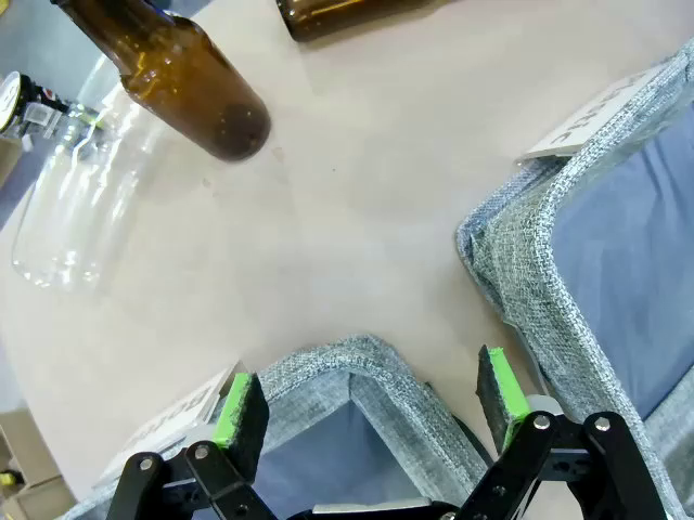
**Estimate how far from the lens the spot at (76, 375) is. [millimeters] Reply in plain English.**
The spot at (76, 375) is at a depth of 284 mm.

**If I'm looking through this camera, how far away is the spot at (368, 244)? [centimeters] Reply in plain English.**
The spot at (368, 244) appears at a camera distance of 25.2 cm.

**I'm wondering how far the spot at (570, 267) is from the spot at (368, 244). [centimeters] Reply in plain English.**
The vector from the spot at (368, 244) to the spot at (570, 267) has a length of 13.2 cm.

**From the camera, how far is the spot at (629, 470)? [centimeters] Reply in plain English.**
Along the camera's viewing axis, the spot at (629, 470) is 6.5 cm out.

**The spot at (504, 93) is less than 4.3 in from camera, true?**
No

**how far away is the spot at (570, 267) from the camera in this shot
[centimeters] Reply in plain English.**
The spot at (570, 267) sits 22.1 cm from the camera.

